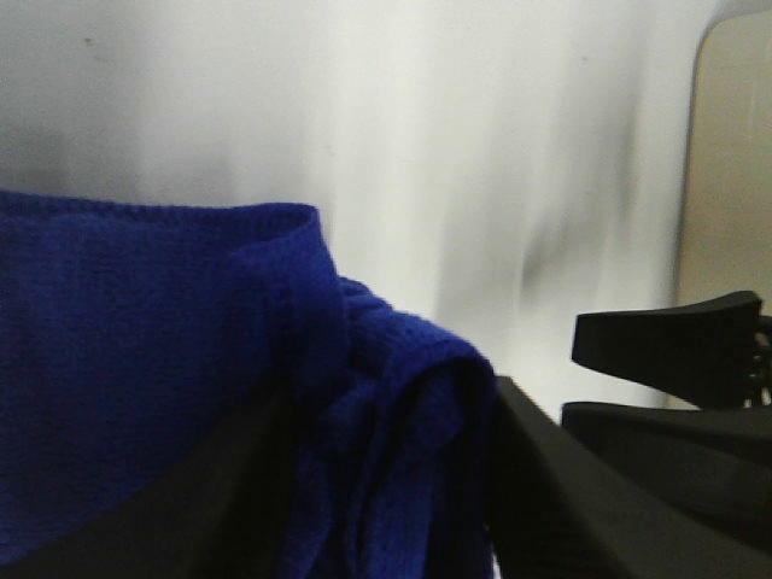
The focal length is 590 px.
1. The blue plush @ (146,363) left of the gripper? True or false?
True.
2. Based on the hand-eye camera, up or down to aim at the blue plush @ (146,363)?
Up.
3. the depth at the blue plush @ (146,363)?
About 4.6 inches.
